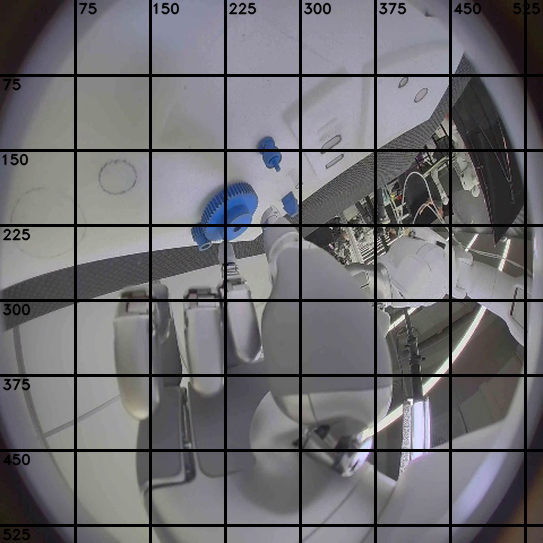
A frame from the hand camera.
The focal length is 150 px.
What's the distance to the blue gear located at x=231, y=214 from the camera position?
about 13.3 cm
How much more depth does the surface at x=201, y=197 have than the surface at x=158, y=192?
about 3.3 cm
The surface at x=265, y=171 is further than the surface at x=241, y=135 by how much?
about 4.7 cm
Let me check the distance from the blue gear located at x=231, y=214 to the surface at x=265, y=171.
about 4.5 cm
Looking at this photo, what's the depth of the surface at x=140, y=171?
about 6.4 cm
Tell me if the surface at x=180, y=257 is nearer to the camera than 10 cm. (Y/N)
N
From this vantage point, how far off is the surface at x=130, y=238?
about 10.1 cm
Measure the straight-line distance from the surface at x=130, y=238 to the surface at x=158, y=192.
about 5.2 cm
